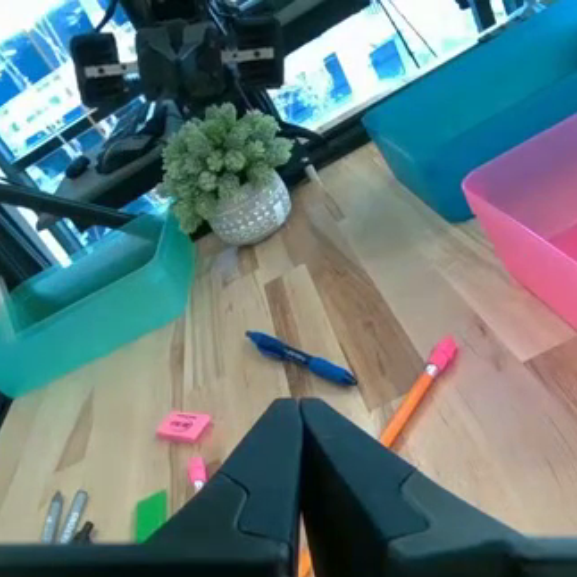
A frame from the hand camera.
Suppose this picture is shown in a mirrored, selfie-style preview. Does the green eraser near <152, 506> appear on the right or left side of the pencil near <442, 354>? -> right
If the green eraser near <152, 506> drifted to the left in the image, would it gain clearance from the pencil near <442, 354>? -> yes
